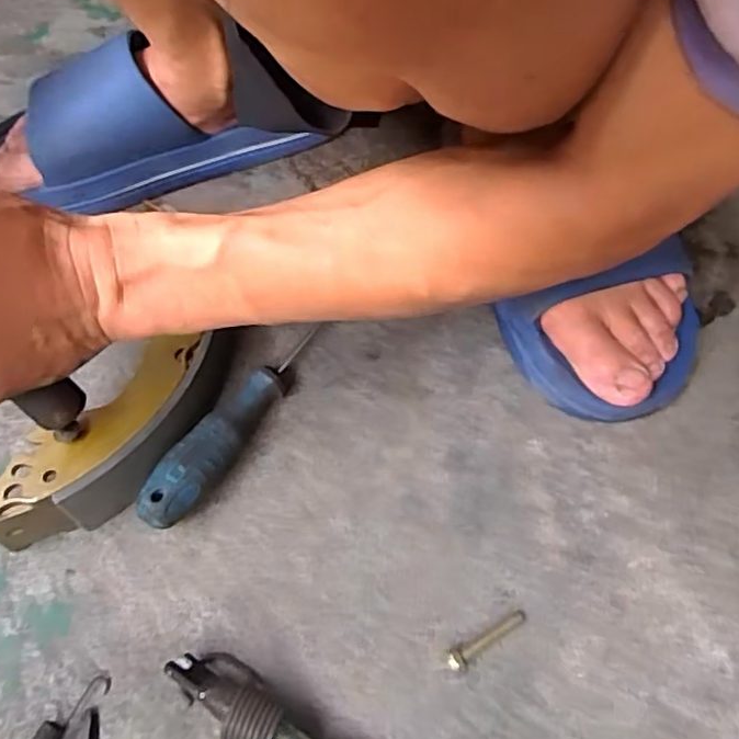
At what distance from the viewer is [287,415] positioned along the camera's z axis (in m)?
0.375

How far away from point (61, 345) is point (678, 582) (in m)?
0.307

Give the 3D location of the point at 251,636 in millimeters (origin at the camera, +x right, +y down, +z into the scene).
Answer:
(-53, 120, 316)

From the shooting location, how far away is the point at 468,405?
1.230 ft

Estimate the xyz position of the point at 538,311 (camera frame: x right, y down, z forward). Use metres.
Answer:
(0.097, -0.035, 0.354)

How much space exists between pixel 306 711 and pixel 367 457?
11.9 centimetres

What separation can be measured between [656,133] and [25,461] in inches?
12.99

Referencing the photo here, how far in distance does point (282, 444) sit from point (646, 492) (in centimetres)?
19.8

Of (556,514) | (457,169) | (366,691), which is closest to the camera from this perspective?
(457,169)

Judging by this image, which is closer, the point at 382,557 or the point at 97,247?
the point at 97,247

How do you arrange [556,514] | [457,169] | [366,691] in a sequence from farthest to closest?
[556,514], [366,691], [457,169]

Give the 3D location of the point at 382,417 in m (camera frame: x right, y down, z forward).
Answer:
(0.009, 0.024, 0.370)

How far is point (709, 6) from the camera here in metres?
0.153

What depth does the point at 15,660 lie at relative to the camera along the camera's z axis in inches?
12.33

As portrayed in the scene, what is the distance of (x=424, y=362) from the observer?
15.26 inches

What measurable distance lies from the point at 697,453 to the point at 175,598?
28.3 centimetres

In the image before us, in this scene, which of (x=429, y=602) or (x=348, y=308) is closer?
(x=348, y=308)

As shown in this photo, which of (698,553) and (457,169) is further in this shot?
(698,553)

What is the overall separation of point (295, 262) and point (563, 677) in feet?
0.718

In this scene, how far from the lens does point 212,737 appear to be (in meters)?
0.295

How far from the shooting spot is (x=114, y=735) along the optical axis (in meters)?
0.296

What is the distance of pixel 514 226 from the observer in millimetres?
258

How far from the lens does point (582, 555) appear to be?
0.328 metres
